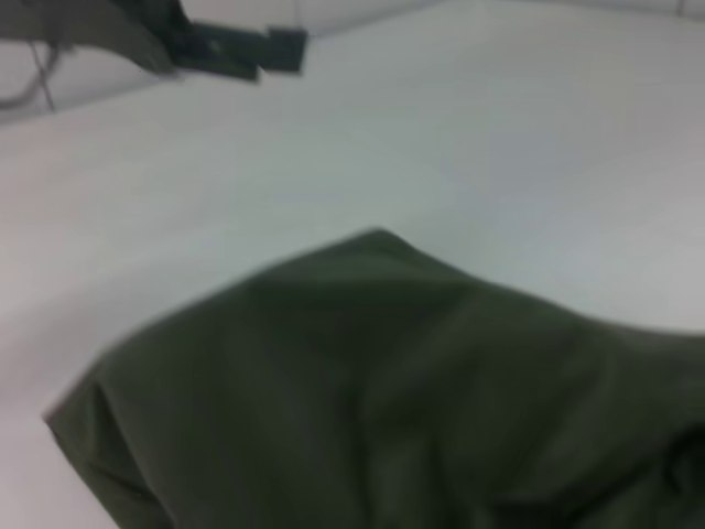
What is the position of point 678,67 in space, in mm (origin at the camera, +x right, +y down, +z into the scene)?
(365, -229, 773)

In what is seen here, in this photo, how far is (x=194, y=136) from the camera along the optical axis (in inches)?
28.23

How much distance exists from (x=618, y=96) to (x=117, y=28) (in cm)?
54.2

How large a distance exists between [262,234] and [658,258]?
0.275 metres

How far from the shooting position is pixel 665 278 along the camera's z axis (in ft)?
1.341

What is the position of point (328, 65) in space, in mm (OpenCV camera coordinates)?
(-42, -280, 928)

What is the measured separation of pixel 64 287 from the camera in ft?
1.508

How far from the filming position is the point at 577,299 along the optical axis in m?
0.398

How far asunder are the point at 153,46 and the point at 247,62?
0.172 feet

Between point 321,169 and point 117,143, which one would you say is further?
point 117,143

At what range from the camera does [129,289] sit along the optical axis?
1.483 ft

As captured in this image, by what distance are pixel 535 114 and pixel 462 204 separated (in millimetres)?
222

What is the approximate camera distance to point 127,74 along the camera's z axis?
879 millimetres

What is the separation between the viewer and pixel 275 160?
63.6cm

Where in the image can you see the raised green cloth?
[386,398]

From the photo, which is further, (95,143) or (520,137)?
(95,143)

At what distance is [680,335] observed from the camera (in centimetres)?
34.3

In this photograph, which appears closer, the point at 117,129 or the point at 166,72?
the point at 166,72
